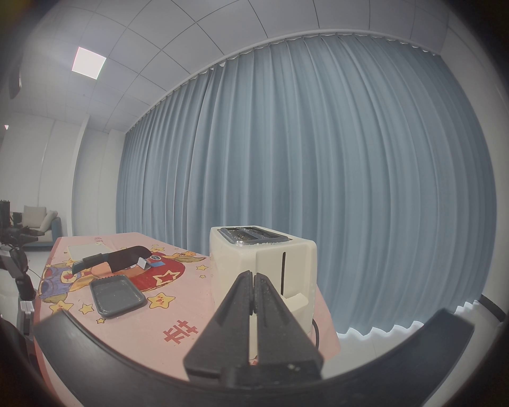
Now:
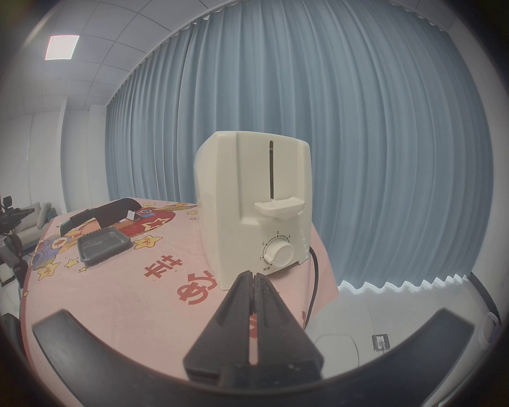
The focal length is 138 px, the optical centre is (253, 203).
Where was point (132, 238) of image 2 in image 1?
[145, 294]
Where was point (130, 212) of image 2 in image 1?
[140, 259]
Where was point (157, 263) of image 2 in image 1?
[174, 328]
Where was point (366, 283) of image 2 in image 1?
[373, 328]
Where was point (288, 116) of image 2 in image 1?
[295, 168]
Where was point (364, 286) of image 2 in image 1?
[372, 331]
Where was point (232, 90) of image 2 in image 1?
[243, 140]
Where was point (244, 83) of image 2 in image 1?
[254, 134]
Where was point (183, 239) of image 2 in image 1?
[196, 303]
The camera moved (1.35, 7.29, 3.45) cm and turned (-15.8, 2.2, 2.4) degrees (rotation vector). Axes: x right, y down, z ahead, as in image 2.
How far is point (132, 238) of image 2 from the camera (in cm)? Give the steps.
Same point in image 1: (145, 294)
Lens distortion: too large to triangulate
Depth by eye ≈ 23.5 cm
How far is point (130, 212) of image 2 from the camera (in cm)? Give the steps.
Same point in image 1: (140, 259)
Lens distortion: too large to triangulate
Depth by eye ≈ 34.8 cm
